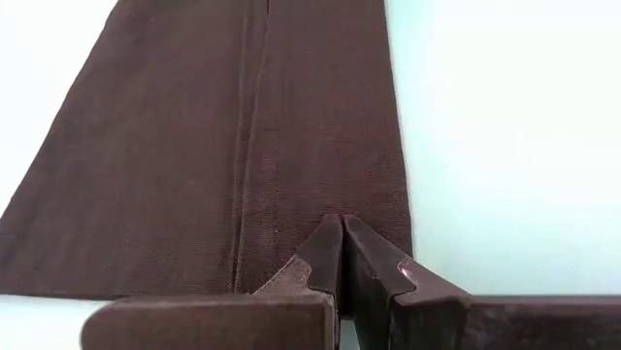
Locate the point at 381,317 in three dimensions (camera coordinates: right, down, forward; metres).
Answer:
(0.014, 0.029, 0.065)

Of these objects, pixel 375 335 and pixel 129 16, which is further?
pixel 129 16

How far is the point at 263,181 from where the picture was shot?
0.423 feet

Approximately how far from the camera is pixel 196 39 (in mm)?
167

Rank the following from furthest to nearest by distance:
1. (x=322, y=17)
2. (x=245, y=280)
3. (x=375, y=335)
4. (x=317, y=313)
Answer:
1. (x=322, y=17)
2. (x=245, y=280)
3. (x=375, y=335)
4. (x=317, y=313)

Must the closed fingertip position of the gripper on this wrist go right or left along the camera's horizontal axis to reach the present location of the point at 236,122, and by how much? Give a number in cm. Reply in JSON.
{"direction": "left", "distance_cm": 4.5}

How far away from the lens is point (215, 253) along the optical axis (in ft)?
0.399

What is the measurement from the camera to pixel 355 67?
0.474 feet

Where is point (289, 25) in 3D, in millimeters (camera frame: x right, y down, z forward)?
(-12, -77, 159)

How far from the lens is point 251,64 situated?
0.506 ft

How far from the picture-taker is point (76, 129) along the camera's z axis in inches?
6.12

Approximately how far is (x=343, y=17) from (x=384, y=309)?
0.142 meters

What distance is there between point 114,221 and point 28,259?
0.039 metres

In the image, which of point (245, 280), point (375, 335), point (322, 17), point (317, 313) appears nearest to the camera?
point (317, 313)

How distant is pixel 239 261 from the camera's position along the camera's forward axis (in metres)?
0.118

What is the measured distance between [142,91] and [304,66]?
0.084m

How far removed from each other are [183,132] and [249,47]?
0.179 feet

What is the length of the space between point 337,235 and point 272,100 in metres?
0.080

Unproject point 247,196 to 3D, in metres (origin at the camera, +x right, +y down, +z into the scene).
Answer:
(-0.027, 0.008, 0.128)

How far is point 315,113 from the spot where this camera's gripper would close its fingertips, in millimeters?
56

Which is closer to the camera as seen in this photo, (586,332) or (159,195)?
(586,332)

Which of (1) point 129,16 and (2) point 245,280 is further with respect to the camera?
(1) point 129,16

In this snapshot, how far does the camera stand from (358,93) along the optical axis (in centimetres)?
13.9

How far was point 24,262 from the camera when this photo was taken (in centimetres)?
13.1

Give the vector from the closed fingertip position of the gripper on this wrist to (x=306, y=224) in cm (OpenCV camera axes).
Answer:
(-1.3, -0.2, 1.0)

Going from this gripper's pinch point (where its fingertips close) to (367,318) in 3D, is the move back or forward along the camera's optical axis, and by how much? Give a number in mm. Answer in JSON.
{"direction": "back", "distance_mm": 34}
